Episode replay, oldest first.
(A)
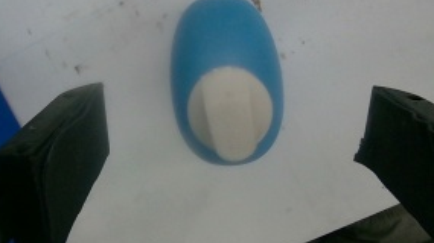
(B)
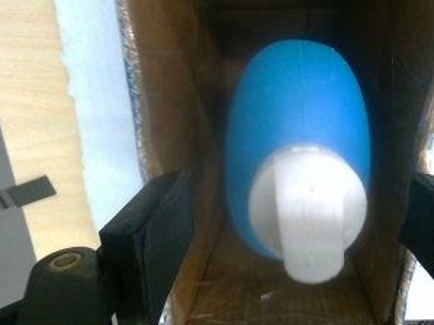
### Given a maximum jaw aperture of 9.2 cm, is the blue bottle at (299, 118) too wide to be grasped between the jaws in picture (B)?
No

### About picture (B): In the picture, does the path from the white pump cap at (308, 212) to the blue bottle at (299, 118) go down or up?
up

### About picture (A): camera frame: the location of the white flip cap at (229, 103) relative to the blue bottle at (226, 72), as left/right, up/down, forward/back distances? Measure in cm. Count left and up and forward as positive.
(+0.0, -1.2, -0.9)

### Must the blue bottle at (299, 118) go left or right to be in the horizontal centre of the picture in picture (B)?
left

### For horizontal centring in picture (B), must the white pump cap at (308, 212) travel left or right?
left

